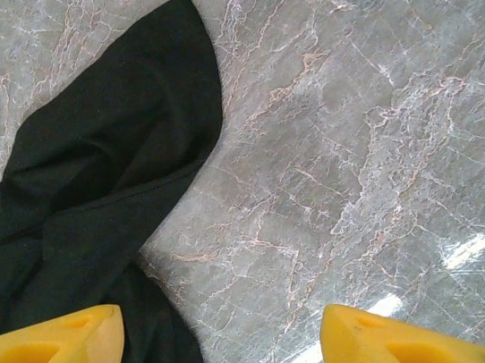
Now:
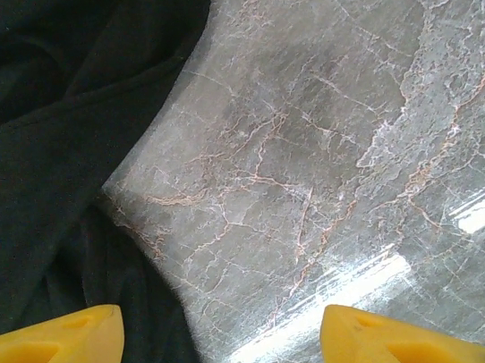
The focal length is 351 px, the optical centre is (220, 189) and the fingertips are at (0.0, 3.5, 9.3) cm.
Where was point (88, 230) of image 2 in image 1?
[129, 282]
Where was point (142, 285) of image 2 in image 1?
[169, 324]
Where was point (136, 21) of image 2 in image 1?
[171, 133]
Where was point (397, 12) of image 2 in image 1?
[352, 129]
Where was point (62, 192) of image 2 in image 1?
[111, 253]
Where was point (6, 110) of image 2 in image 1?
[70, 191]
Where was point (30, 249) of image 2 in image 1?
[84, 296]
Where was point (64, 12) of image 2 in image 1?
[120, 125]
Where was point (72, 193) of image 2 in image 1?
[119, 253]
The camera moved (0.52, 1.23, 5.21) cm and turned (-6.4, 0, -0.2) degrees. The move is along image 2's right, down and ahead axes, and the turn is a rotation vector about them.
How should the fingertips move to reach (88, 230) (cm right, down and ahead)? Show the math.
Match in image 1: (129, 282)
Lens distortion: small
Without the rotation = (129, 282) rotated by (6.4, 0, 0.2) degrees = (131, 241)
Shift in x = 131 − 88 = 43 px
Pixels from centre = 131 − 220 = -89 px
Depth = (focal length × move right − pixels from centre × move ahead) / shift = (351 × 0.52 − (-89) × 5.21) / 43 = (182.52 − (-463.69)) / 43 = 646.21 / 43 = 15.0 cm
Right of the camera = (x − centre x) × depth / focal length = (88 − 220) × 15.0 / 351 = -5.6 cm
Down from the camera = (y − centre y) × depth / focal length = (230 − 189) × 15.0 / 351 = 1.8 cm
Offset = (right, down, depth) − fingertips = (-5.6, 1.8, 15.0) − (0.0, 3.5, 9.3) = (-5.6, -1.7, 5.7) cm
Between the fingers? no
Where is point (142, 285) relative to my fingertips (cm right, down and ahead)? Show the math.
Match in image 1: (169, 324)
Lens distortion: small
Without the rotation = (169, 324) rotated by (6.4, 0, 0.2) degrees = (170, 281)
Shift in x = 170 − 142 = 28 px
Pixels from centre = 170 − 220 = -50 px
Depth = (focal length × move right − pixels from centre × move ahead) / shift = (351 × 0.52 − (-50) × 5.21) / 28 = (182.52 − (-260.5)) / 28 = 443.02 / 28 = 15.8 cm
Right of the camera = (x − centre x) × depth / focal length = (142 − 220) × 15.8 / 351 = -3.5 cm
Down from the camera = (y − centre y) × depth / focal length = (285 − 189) × 15.8 / 351 = 4.3 cm
Offset = (right, down, depth) − fingertips = (-3.5, 4.3, 15.8) − (0.0, 3.5, 9.3) = (-3.5, 0.8, 6.5) cm
Between the fingers? no
